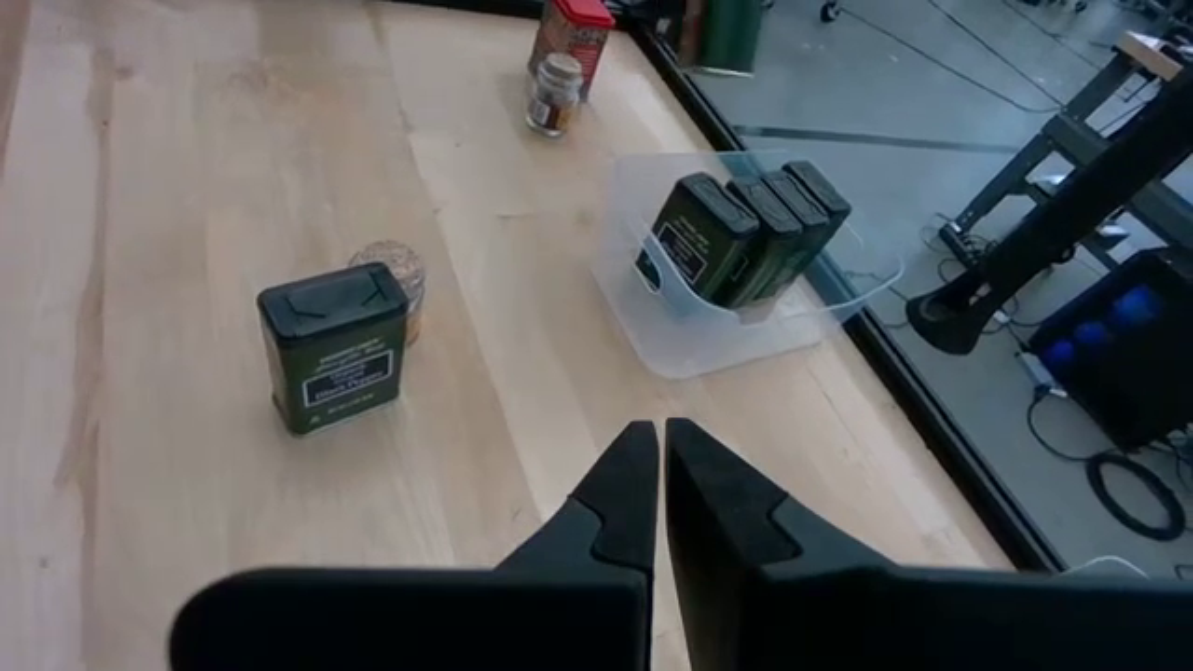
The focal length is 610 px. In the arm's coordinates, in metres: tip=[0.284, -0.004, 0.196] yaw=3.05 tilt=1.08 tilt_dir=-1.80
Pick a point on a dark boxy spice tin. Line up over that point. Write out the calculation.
Dark boxy spice tin: pixel (332, 315)
Spot straight below the gripper: below the picture
Gap right in the picture: about -0.099 m
Gap up in the picture: about 0.116 m
Picture right, in the arm's axes = (cos(yaw), sin(yaw)) = (cos(3.05), sin(3.05)) = (-0.996, 0.091)
Picture up, in the arm's axes = (-sin(yaw), cos(yaw)) = (-0.091, -0.996)
Move = gap right * picture right + gap up * picture up = -0.099 * (-0.996, 0.091) + 0.116 * (-0.091, -0.996) = (0.088, -0.125) m
Goal = tip + move = (0.284, -0.004) + (0.088, -0.125) = (0.372, -0.129) m
Distance to move = sqrt(0.088^2 + (-0.125)^2) = 0.153 m
Lined up to begin with (within 0.02 m)? 0.153 >= 0.02, so no
